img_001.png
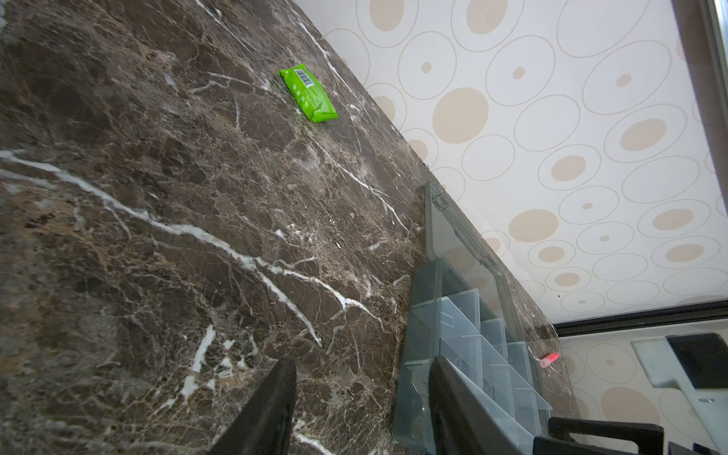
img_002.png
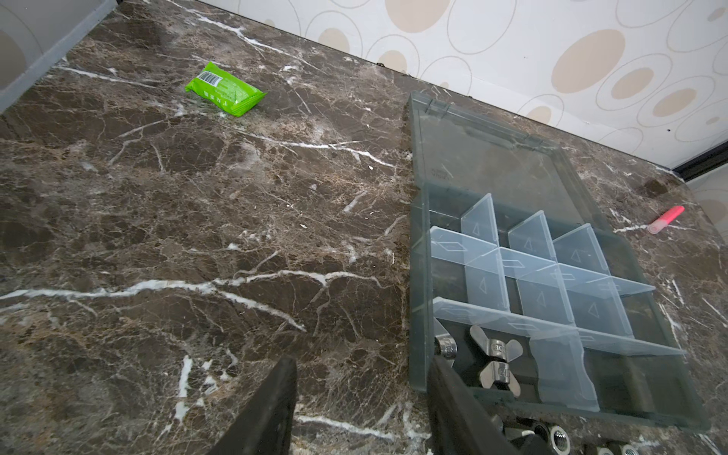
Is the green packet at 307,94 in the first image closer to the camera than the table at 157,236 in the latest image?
no

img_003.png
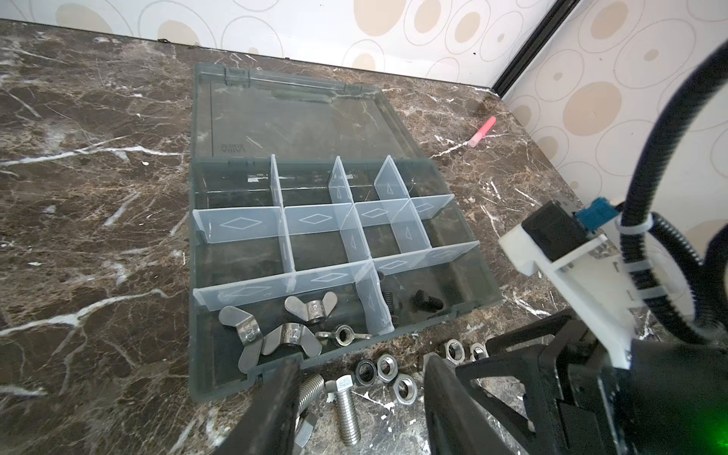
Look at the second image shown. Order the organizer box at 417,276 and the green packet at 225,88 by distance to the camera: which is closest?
organizer box

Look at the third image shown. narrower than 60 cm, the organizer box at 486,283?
yes

